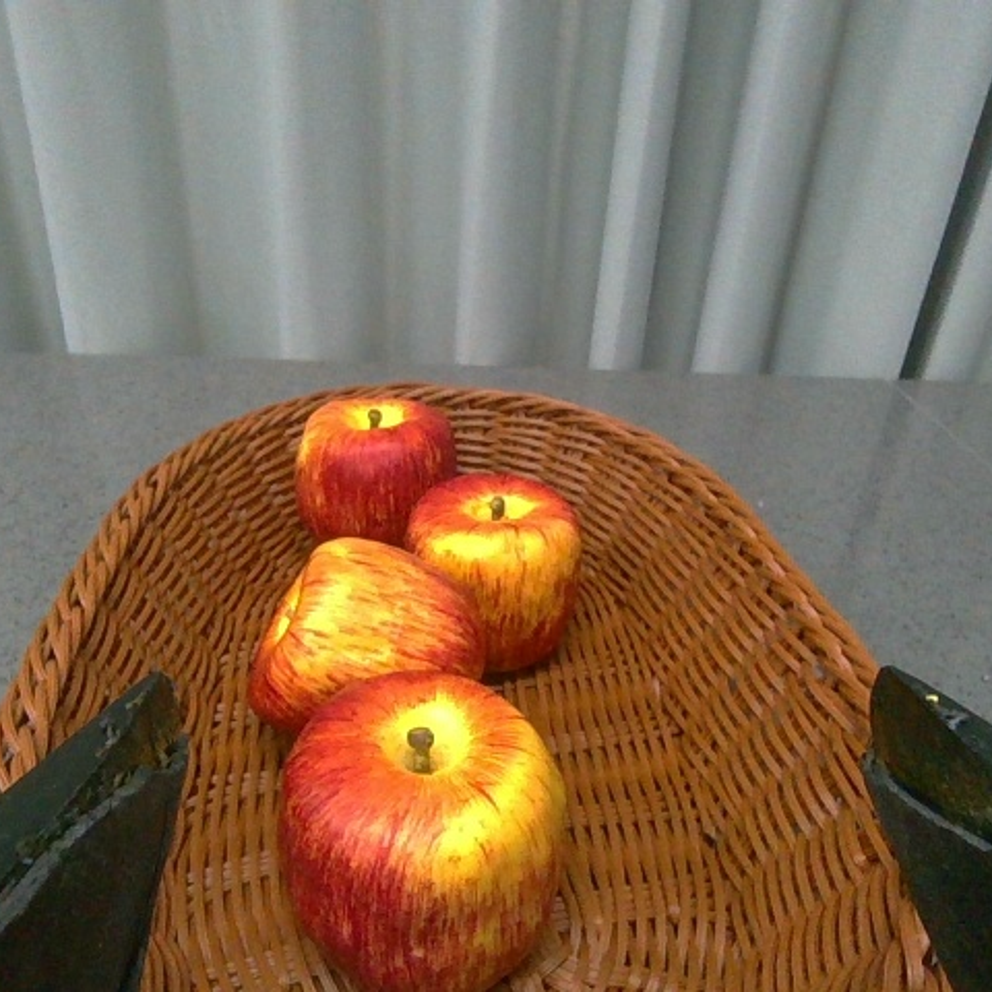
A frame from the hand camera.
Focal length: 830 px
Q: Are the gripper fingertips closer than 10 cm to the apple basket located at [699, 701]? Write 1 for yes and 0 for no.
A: 0
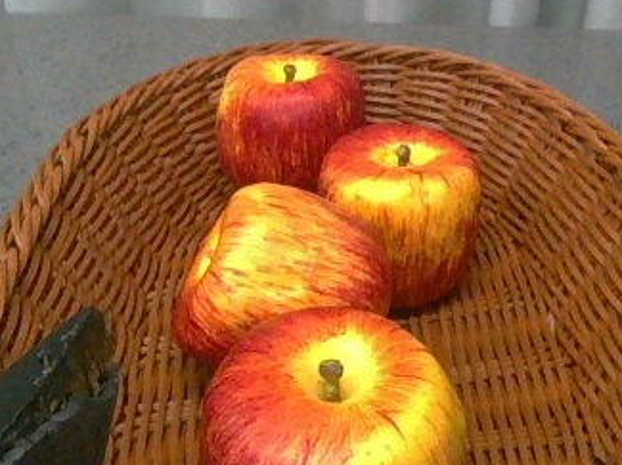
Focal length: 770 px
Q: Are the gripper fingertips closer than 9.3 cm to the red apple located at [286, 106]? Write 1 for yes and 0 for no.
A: 0
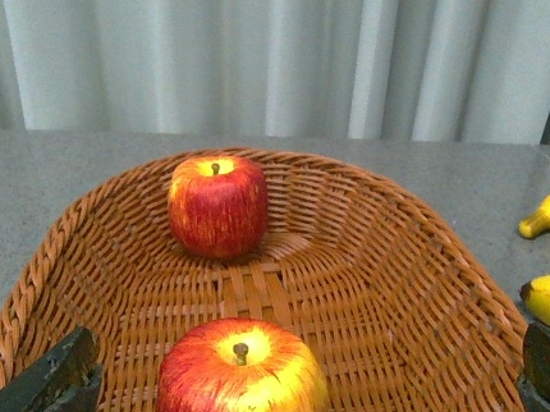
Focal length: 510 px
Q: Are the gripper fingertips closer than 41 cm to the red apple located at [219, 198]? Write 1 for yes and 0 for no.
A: 1
